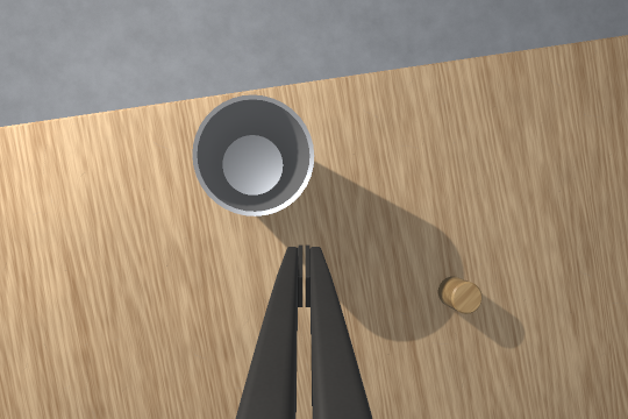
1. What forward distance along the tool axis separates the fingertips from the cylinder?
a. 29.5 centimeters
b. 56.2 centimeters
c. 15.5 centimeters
c
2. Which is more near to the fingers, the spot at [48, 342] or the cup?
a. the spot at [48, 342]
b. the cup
b
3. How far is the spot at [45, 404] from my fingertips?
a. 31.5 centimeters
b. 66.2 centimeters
a
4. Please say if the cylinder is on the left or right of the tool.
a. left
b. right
b
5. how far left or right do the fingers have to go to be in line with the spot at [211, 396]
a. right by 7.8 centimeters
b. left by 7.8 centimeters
b
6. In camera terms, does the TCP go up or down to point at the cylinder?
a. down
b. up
a
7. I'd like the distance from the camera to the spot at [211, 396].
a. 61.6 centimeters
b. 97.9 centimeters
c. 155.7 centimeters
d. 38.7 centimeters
d
